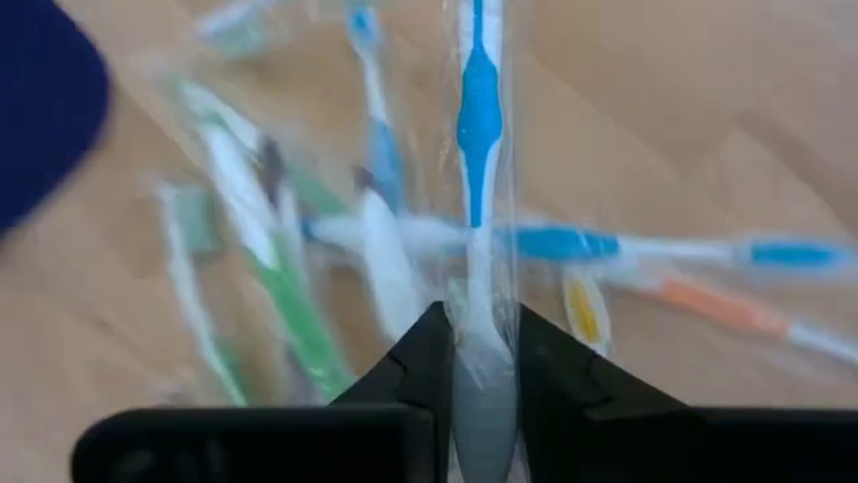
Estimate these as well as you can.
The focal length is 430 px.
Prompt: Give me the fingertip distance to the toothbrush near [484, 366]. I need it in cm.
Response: 2.7 centimetres

